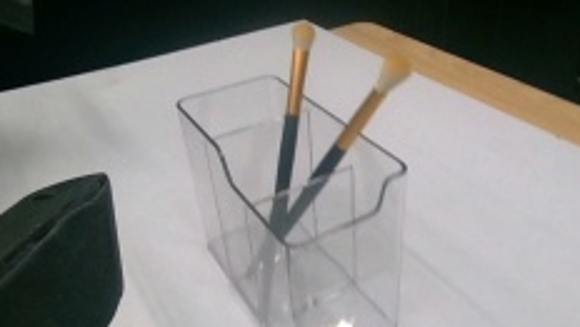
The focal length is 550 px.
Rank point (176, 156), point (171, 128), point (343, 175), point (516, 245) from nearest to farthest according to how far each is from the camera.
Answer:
point (343, 175), point (516, 245), point (176, 156), point (171, 128)

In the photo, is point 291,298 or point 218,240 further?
point 218,240

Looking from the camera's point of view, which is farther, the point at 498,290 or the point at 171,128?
the point at 171,128

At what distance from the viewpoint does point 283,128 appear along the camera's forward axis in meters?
0.285

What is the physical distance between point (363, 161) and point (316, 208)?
0.115ft

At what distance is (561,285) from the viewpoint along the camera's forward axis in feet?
0.979

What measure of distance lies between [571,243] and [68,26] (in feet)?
3.513

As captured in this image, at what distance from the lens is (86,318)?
0.081 meters

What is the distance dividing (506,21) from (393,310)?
5.086ft

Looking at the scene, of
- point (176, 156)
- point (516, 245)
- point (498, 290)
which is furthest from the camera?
point (176, 156)

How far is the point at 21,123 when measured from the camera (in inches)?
20.40

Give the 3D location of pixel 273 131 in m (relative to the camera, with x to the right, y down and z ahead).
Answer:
(-0.008, -0.017, 0.291)

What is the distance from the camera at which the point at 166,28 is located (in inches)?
48.04

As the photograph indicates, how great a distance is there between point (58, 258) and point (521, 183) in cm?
36.7

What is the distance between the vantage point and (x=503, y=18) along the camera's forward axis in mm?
1603

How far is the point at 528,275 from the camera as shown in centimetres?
30.7

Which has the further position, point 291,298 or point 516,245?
point 516,245

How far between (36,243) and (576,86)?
5.963 ft

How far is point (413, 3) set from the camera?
1.571 metres

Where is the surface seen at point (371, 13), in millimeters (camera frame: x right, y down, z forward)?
(231, -423, 1510)

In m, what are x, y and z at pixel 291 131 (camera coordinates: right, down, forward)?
(0.001, -0.017, 0.283)

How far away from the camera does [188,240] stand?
1.178ft

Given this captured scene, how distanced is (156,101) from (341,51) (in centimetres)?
22.1
